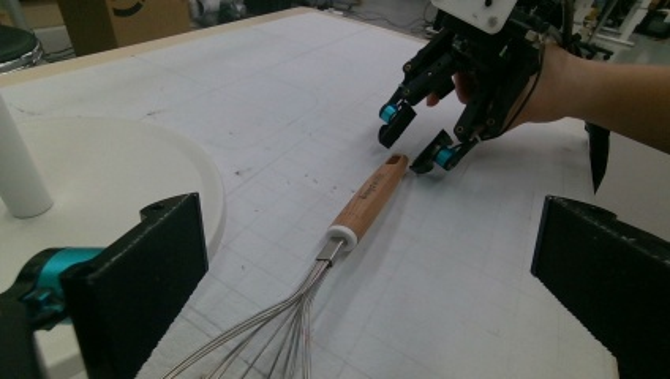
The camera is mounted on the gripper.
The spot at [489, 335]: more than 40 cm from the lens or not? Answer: No.
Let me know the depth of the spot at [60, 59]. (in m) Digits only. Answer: 1.719
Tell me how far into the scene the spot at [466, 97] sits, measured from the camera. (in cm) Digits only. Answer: 31.4
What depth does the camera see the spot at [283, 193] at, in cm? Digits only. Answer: 25.2
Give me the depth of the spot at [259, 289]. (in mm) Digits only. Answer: 188
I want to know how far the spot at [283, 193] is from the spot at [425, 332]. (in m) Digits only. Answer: 0.133
